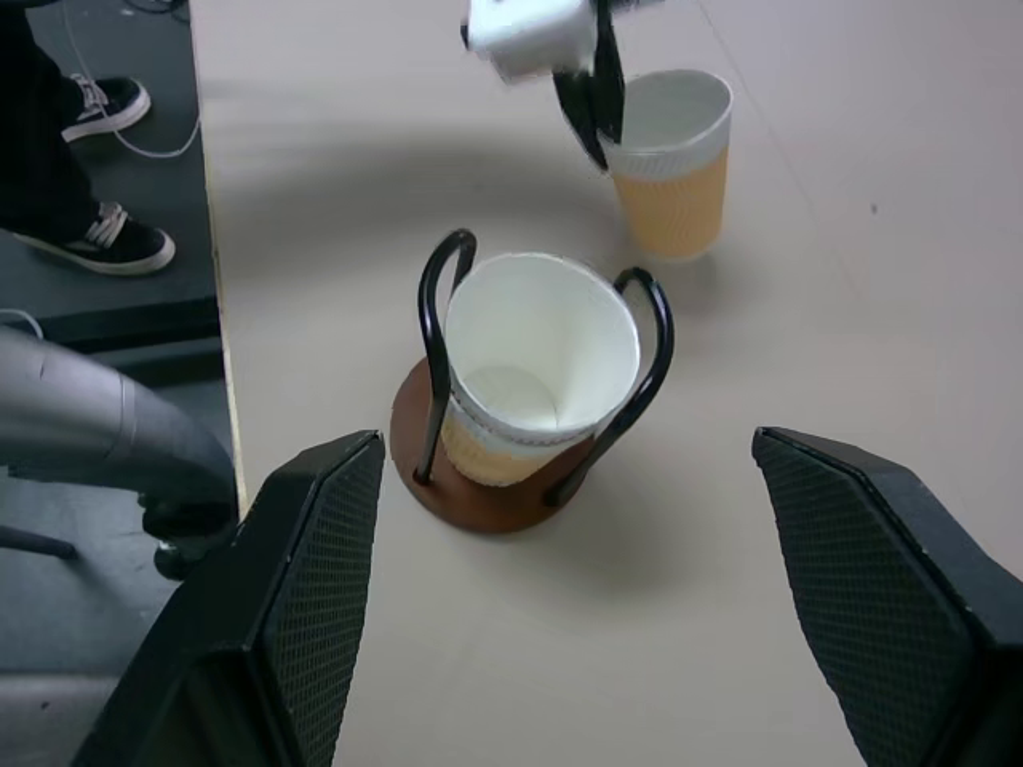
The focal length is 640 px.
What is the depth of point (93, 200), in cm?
111.5
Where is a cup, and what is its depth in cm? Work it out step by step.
Location: (668, 160)
Endpoints: (654, 254), (670, 73)
Size in the image = sqrt((670 - 654)**2 + (254 - 73)**2) = 182 px
True size ~ 9.9 cm
Distance = focal length * true size / size in the image = 640 * 9.9 / 182 = 34.8 cm
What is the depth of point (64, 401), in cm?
45.4
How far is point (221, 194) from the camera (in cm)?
36.8
